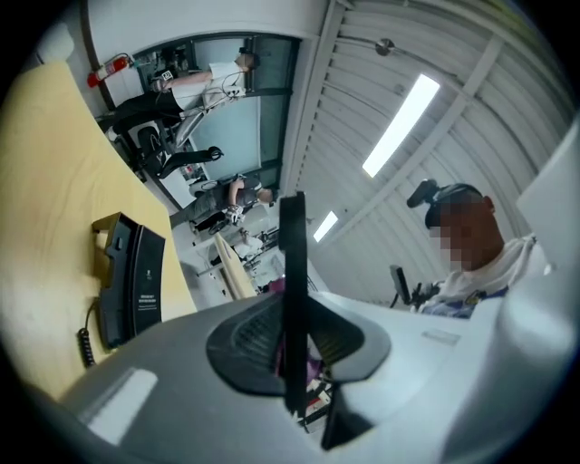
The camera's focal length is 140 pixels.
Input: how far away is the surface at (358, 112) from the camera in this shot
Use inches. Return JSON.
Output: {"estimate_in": 53.3}
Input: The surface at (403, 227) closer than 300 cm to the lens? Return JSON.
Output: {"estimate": true}
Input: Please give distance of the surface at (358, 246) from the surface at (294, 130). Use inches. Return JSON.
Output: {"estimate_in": 98.4}
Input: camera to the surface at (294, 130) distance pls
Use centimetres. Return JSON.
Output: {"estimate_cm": 218.3}
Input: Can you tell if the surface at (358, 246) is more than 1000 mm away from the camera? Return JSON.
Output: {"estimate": true}
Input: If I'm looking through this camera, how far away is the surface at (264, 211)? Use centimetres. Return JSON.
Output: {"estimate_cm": 343.5}
